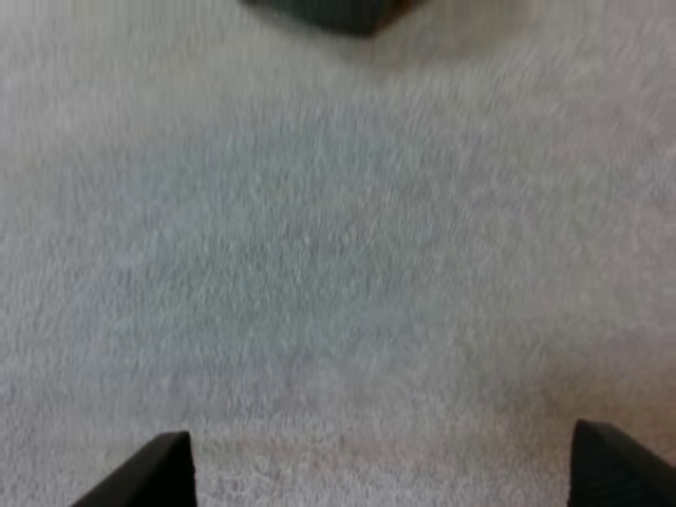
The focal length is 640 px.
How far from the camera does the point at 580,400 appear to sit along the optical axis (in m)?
0.27

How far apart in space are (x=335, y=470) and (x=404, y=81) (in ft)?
0.61

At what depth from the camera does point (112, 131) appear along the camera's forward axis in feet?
1.13

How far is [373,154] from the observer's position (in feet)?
1.01

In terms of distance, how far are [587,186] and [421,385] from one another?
0.384 feet

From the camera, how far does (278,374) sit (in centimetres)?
29.6

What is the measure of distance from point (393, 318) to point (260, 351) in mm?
64

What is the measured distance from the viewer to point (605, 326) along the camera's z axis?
0.28 m

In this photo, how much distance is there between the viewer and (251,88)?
0.33 meters

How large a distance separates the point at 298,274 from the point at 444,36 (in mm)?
136

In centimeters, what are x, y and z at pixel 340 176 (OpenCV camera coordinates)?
(-0.3, -4.2, 30.9)

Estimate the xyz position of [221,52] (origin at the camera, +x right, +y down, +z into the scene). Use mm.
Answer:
(-65, -110, 336)

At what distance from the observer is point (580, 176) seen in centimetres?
29.4

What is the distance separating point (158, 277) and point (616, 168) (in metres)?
0.22

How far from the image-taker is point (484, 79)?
0.31 meters

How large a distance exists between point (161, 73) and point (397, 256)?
16.3 cm

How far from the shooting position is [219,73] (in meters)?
0.33

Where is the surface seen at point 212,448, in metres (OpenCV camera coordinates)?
(-0.061, 0.085, 0.296)
